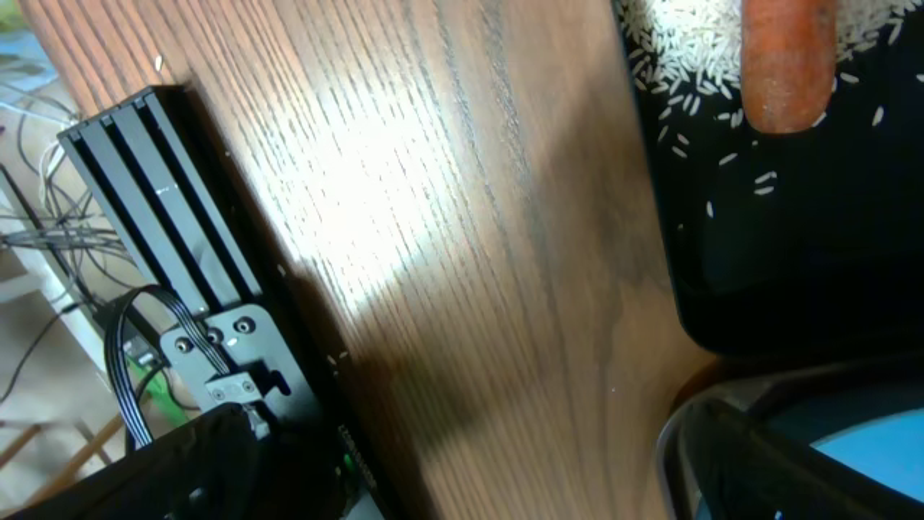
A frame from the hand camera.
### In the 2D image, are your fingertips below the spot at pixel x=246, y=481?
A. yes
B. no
B.

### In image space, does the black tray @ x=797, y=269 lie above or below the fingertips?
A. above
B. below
A.

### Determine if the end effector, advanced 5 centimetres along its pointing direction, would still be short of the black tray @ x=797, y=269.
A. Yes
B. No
A.

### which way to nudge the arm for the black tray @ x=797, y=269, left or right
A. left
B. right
B.

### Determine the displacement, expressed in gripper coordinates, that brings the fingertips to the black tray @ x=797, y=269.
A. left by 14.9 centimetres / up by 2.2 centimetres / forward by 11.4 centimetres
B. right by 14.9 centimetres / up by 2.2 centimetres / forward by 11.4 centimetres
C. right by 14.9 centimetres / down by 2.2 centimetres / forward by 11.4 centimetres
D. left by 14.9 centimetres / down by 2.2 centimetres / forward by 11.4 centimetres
C.

